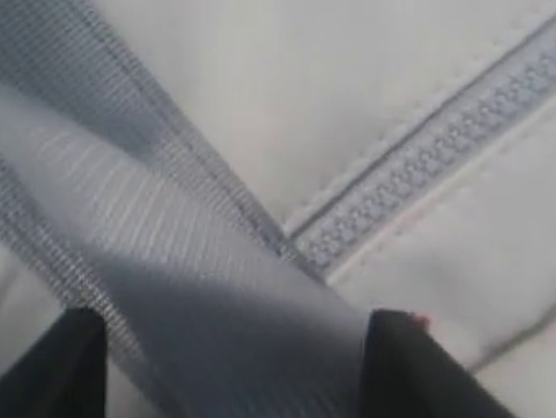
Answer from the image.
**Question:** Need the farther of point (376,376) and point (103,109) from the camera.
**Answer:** Point (103,109).

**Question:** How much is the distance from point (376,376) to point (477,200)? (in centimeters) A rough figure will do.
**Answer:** approx 5cm

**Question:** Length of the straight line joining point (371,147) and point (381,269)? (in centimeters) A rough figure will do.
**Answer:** approx 2cm

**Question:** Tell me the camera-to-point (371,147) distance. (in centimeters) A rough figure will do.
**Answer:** About 15cm from the camera.

